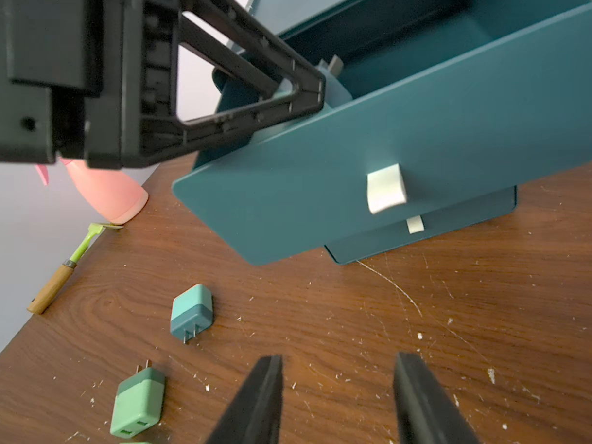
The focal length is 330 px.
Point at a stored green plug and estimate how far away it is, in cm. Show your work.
Pixel: (139, 400)
Edges: (115, 398), (161, 406)
Size in the image = √((161 − 115)² + (406 − 398)²) = 47 px
Actual size ≈ 4.9 cm
Distance from the camera = focal length × actual size ÷ size in the image = 330 × 4.9 ÷ 47 = 34.4 cm
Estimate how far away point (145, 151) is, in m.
0.109
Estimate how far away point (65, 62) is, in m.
0.092
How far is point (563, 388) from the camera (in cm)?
21.7
